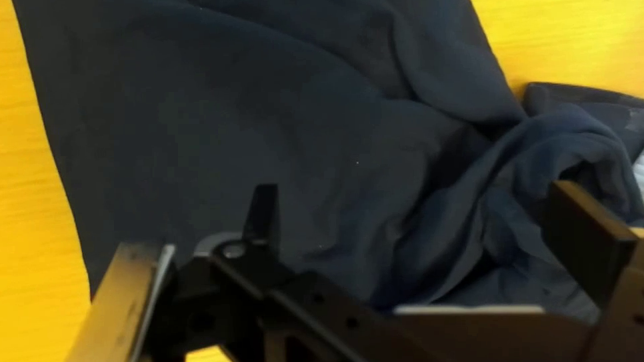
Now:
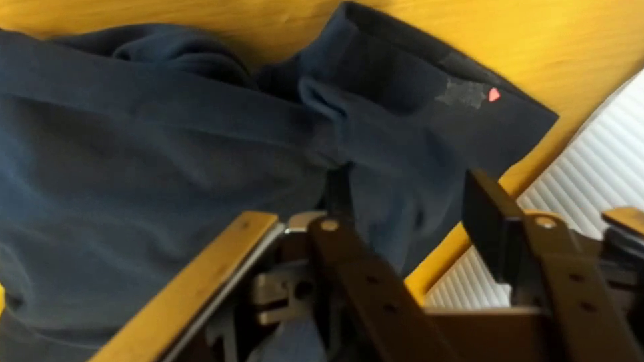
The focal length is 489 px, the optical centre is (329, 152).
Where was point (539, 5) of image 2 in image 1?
out of view
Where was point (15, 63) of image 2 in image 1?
out of view
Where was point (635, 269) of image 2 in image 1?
on the gripper
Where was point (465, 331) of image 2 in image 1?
on the gripper
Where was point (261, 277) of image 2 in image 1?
on the gripper
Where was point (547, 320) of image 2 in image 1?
on the gripper
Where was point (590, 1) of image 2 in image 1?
out of view
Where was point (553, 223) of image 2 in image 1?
on the gripper
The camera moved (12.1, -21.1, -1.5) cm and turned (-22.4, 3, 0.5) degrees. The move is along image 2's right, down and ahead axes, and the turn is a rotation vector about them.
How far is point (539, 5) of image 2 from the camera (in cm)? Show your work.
In image 1: out of view, so can't triangulate
Estimated depth: about 22.9 cm
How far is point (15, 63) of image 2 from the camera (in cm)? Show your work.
In image 1: out of view, so can't triangulate
Estimated depth: about 17.5 cm
